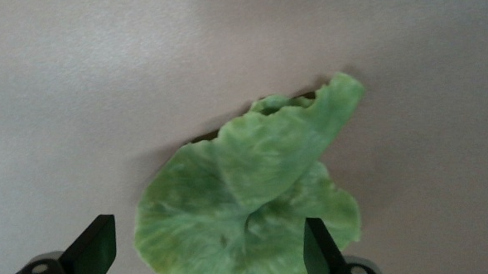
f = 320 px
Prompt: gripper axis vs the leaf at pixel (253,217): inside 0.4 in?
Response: no

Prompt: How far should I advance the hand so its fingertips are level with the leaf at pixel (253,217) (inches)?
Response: 0.2 in

